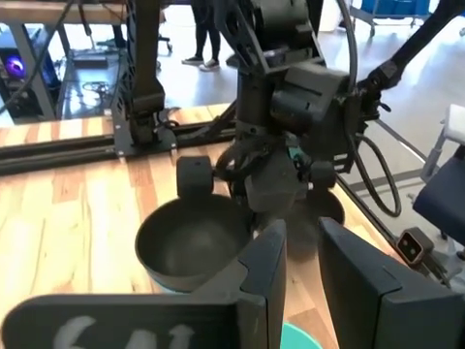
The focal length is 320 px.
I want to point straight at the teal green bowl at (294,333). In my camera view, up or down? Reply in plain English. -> It has to go down to point at the teal green bowl at (294,333).
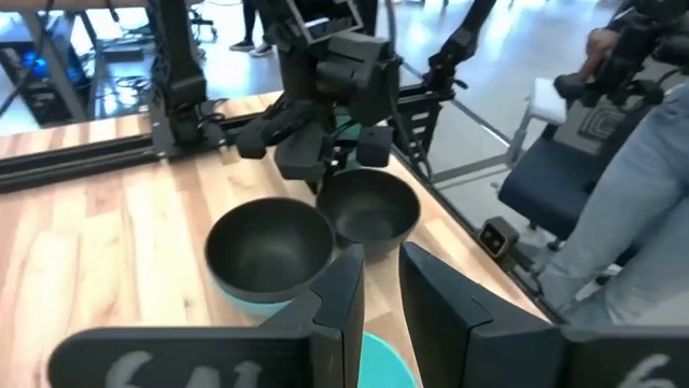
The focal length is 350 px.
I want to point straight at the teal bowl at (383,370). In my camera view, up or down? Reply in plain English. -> It has to go down to point at the teal bowl at (383,370).
